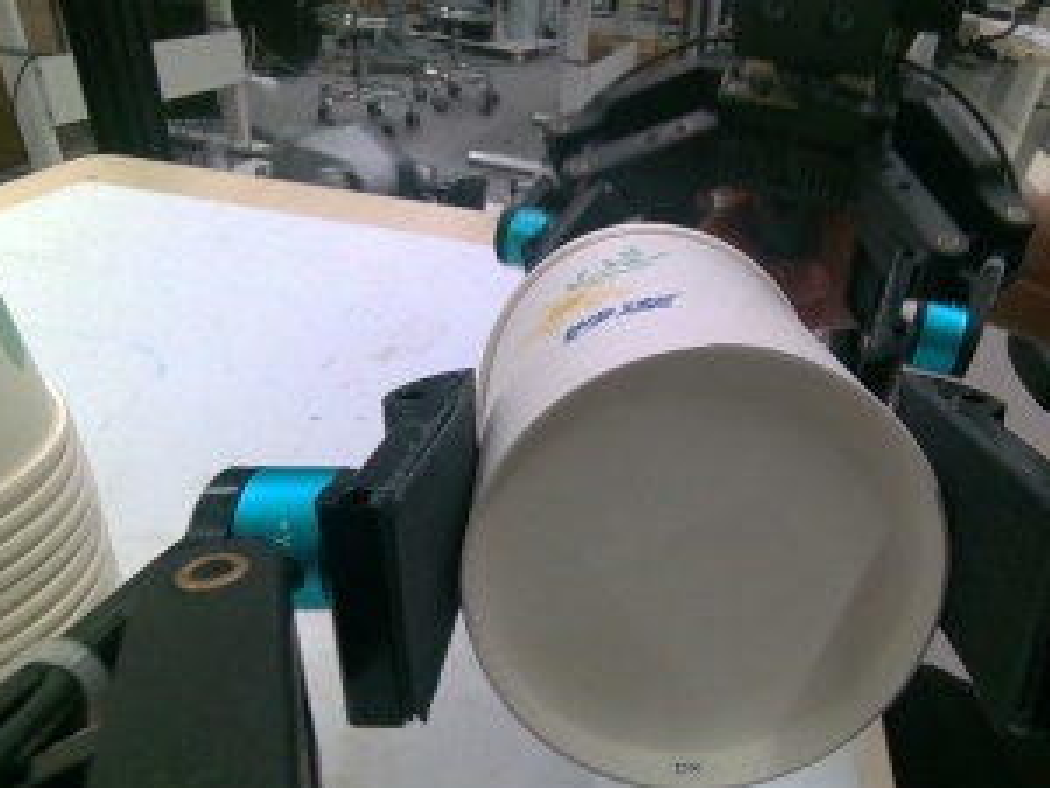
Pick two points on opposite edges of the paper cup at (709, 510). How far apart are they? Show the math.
True size ≈ 5.2 cm
Opposite edges: (480, 489), (944, 533)
Size in the image = sqrt((944 - 480)^2 + (533 - 489)^2) = 466 px
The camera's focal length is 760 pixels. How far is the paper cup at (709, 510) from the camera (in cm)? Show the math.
Depth = focal length * true size / size in the image = 760 * 5.2 / 466 = 8.5 cm
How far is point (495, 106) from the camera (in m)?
3.508
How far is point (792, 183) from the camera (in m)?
0.215
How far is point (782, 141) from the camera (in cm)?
21.1
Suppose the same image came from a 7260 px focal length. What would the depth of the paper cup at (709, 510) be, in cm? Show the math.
Depth = focal length * true size / size in the image = 7260 * 5.2 / 466 = 81.0 cm
